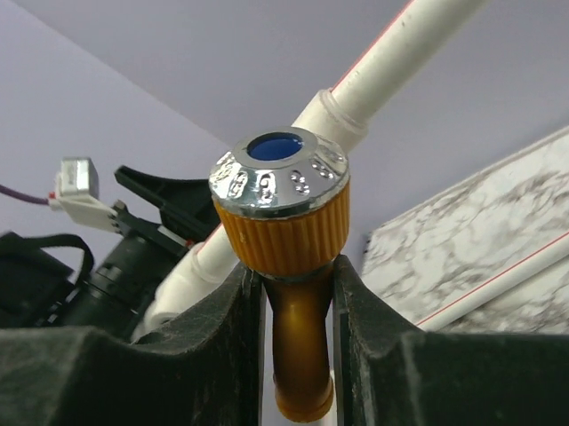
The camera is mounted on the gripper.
Operator: Can you estimate how far point (x=58, y=223) is from point (x=63, y=222)? (Unit: meters)
Robot: 0.008 m
Operator: Tell me how far it is between point (x=553, y=164) and point (x=441, y=232). (Unit: meters)
Robot: 0.215 m
Operator: Point (x=441, y=232) — depth? (Unit: meters)
Robot: 0.695 m
Operator: I'd like the distance from the camera to point (x=460, y=82). (Unit: meters)
Robot: 0.585 m
Operator: Can you tell me which is farther away, point (x=58, y=223) or point (x=26, y=35)?
Robot: Point (x=26, y=35)
Operator: Say whether point (x=553, y=164) is located less than 0.2 m from the camera that shot this. (Y/N)
Robot: N
